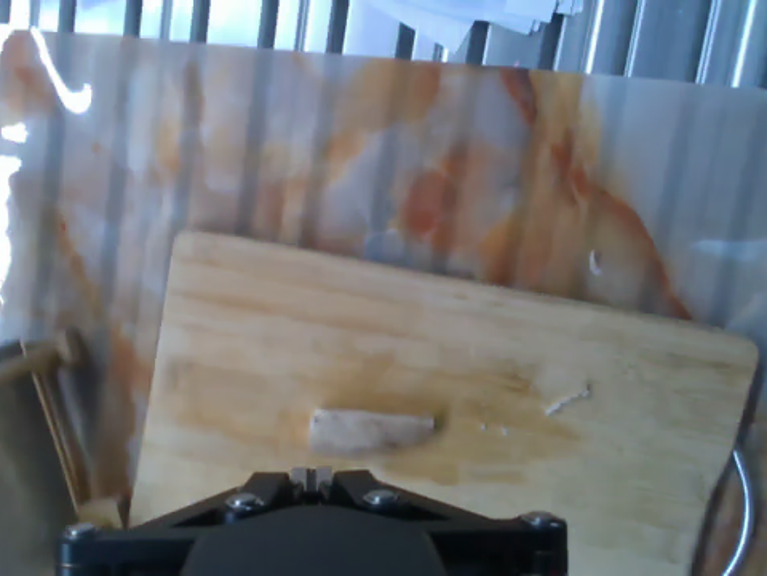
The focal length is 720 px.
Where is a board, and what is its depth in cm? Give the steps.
Position in the image: (582, 394)
Endpoints: (154, 376), (722, 469)
Size in the image = sqrt((722 - 154)^2 + (469 - 376)^2) = 576 px
Actual size: about 33.7 cm
Depth = focal length * actual size / size in the image = 720 * 33.7 / 576 = 42.1 cm
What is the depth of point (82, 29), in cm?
42.8
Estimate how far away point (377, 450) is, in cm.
42.0
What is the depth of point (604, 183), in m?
0.426
